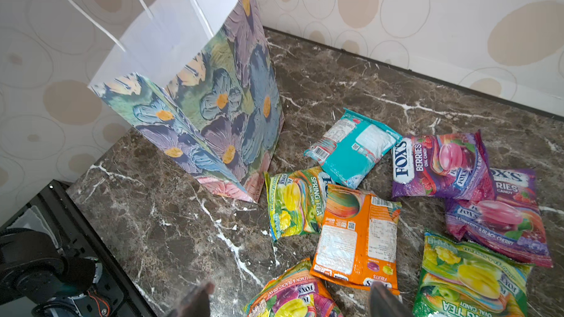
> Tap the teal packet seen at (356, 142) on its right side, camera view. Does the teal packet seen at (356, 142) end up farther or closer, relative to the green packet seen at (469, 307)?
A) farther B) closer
A
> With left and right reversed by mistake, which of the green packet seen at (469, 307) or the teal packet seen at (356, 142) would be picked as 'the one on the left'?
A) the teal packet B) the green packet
B
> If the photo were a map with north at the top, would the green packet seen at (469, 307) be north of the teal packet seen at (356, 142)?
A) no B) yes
A
